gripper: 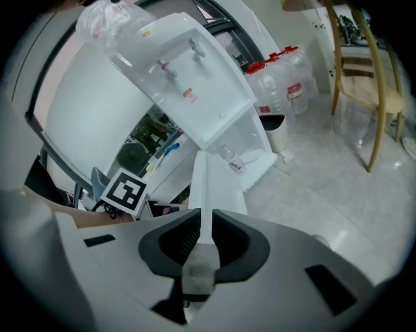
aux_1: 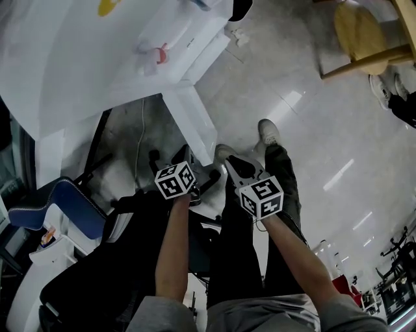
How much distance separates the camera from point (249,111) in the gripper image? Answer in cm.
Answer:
roughly 37.3 cm
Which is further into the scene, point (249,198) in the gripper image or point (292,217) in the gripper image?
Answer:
point (249,198) in the gripper image
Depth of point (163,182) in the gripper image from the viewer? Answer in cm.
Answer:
roughly 73.5 cm
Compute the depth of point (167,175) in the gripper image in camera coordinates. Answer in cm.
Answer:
roughly 72.3 cm
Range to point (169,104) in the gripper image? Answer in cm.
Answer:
roughly 24.9 cm
